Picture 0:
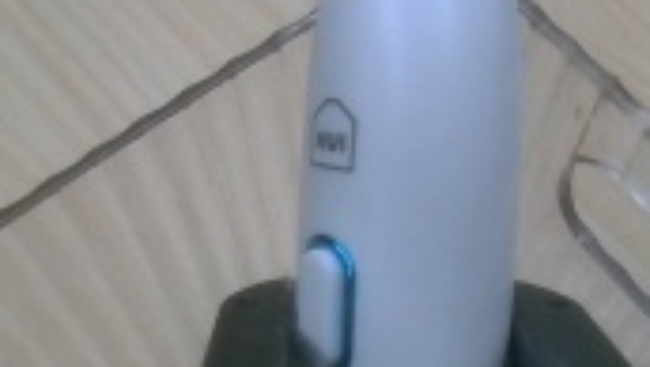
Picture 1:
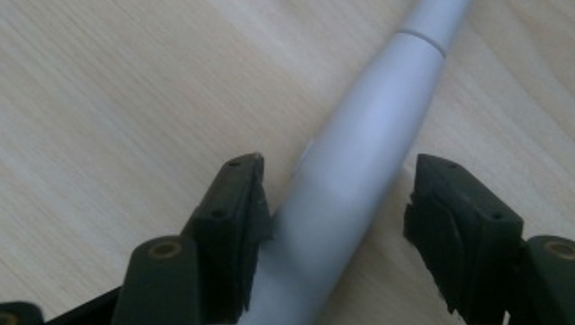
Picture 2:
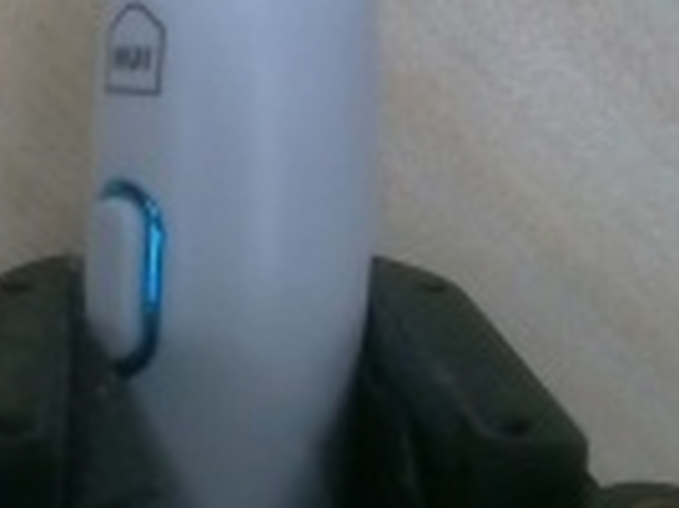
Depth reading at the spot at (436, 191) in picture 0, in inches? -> 3.3in
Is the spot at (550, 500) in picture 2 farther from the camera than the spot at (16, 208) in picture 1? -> No
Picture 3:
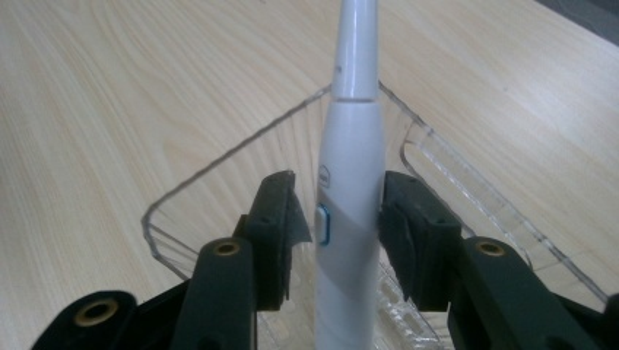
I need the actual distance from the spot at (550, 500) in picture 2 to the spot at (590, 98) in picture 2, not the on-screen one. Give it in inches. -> 2.1in
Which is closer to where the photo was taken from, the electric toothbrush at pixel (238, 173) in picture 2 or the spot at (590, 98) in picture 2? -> The electric toothbrush at pixel (238, 173) in picture 2
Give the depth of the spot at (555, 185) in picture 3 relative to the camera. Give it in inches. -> 8.4in
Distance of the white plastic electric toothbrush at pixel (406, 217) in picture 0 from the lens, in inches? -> 3.3in
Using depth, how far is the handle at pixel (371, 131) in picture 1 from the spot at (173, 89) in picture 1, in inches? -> 2.5in
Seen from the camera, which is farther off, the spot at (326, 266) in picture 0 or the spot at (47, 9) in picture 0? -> The spot at (47, 9) in picture 0
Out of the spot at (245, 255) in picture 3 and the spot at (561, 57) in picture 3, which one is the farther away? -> The spot at (561, 57) in picture 3
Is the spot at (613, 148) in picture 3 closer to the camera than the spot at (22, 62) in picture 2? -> No
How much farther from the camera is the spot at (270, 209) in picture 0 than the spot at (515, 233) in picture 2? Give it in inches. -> 3.8in
